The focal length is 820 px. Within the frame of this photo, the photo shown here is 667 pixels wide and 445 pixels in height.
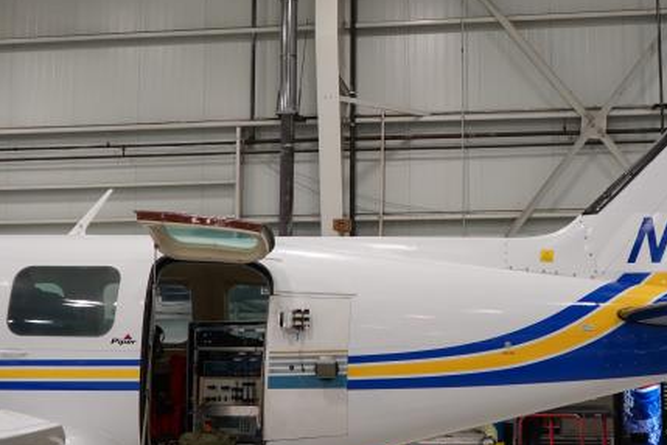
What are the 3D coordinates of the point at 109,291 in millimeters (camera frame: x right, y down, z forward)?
(-1834, 578, 6956)

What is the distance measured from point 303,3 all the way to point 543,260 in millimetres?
11377

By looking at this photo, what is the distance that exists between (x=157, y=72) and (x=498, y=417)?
12697 mm

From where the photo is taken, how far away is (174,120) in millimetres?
16940

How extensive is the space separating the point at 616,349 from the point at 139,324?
3812 millimetres

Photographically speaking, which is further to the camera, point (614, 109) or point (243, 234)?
point (614, 109)

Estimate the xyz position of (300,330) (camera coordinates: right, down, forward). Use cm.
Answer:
(-25, 86, 650)

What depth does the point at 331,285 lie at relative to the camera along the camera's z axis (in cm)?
662

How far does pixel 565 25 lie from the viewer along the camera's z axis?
15.6 meters

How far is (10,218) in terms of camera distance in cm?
1737

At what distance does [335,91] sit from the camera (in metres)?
14.6

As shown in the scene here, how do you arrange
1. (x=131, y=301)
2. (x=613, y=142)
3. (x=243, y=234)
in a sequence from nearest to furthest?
(x=243, y=234) → (x=131, y=301) → (x=613, y=142)

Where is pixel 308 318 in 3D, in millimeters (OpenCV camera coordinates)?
(-191, 763, 6537)

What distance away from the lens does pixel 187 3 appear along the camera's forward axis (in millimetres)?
17255

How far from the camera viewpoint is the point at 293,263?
267 inches

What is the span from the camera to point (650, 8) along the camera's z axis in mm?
15279

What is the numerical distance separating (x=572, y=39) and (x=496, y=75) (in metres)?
1.60

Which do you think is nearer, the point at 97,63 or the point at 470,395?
the point at 470,395

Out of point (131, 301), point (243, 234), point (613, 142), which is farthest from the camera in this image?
point (613, 142)

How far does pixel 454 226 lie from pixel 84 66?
832 centimetres

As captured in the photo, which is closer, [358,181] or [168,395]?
[168,395]

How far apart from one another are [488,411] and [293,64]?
1032cm

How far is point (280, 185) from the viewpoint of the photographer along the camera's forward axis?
15158 millimetres
